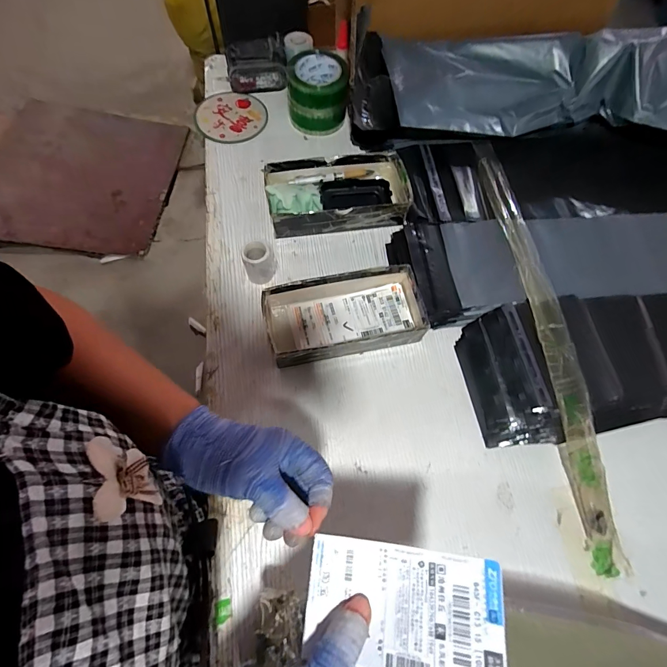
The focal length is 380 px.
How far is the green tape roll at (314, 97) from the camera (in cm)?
68.3
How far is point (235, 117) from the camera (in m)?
0.706
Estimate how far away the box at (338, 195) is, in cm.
61.6
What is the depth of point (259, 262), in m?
0.533
